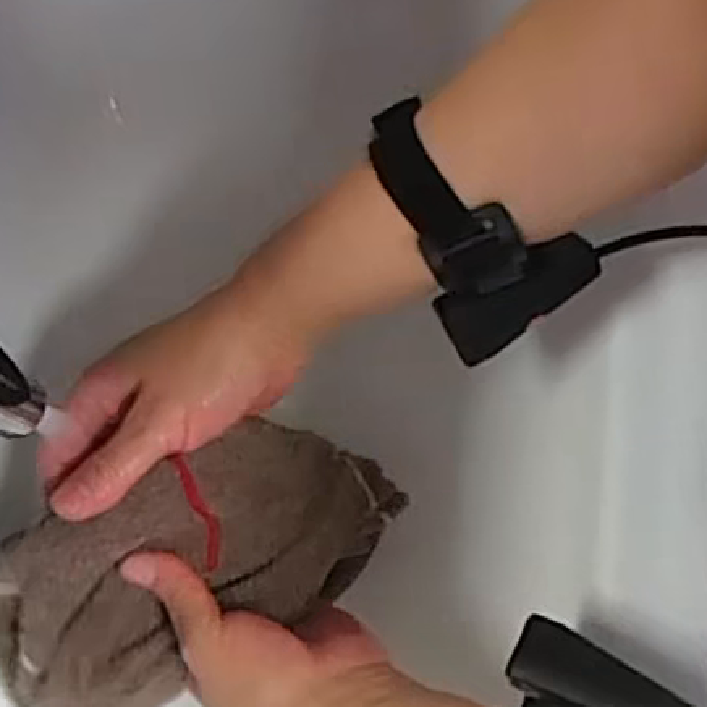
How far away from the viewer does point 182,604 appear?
42.2 cm

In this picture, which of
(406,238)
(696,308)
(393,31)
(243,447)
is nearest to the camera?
(406,238)

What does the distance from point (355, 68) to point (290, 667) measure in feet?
1.20

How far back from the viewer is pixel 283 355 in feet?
1.31

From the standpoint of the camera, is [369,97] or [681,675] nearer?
[681,675]

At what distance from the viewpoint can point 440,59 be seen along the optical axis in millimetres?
603

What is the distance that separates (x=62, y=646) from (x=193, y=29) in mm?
353

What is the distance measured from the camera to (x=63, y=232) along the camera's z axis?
1.912ft

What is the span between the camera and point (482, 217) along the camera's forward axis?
37.4cm

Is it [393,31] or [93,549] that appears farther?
[393,31]

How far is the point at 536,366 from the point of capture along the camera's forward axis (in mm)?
512

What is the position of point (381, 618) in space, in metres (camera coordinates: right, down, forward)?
(0.014, 0.142, 0.518)

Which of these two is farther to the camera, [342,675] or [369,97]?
[369,97]

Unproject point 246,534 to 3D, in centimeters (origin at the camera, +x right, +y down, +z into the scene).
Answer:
(-4.9, 8.2, 43.5)

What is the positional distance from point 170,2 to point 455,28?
0.17m

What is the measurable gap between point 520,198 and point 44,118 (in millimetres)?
317

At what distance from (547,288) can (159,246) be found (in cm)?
27.9

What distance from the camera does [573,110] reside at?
35.3 cm

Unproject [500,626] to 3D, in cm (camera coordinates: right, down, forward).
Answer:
(7.5, 14.1, 50.4)

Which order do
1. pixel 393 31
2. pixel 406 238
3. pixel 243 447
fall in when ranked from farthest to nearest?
pixel 393 31 → pixel 243 447 → pixel 406 238

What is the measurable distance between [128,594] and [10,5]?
32.8 cm

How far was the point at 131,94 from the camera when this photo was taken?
0.57 m

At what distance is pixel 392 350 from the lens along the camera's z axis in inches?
20.42
